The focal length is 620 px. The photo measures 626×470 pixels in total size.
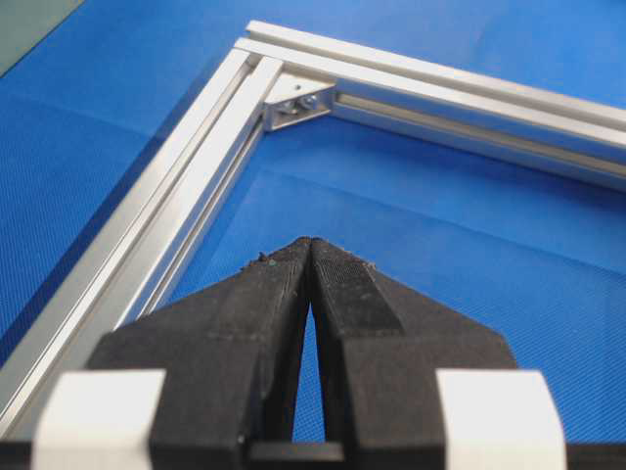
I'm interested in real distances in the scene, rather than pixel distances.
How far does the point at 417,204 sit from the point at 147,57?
0.216 meters

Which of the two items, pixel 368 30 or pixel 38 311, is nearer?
pixel 38 311

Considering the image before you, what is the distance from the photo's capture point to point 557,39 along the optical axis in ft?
1.534

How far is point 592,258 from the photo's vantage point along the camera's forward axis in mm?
319

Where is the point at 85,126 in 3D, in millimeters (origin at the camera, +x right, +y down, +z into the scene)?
(-130, -63, 375)

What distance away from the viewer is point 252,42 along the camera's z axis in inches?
15.50

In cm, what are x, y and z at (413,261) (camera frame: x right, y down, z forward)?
(5.6, 1.5, 31.4)

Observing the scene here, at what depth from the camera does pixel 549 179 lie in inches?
14.18

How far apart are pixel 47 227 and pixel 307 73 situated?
0.575 feet

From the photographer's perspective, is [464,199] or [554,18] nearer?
[464,199]

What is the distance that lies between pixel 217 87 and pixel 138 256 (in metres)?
0.131

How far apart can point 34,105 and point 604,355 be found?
1.143 ft

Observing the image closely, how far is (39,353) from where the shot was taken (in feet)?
0.771

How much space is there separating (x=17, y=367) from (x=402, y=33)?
352 millimetres

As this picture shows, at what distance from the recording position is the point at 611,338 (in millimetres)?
286

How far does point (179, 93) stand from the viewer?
0.401 meters

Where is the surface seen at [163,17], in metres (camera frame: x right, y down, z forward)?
(-0.102, -0.159, 0.461)

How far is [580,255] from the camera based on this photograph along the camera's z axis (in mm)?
320

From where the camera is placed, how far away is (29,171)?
0.347 m

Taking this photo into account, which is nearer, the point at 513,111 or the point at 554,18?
the point at 513,111

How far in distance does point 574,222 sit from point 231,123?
0.637 ft
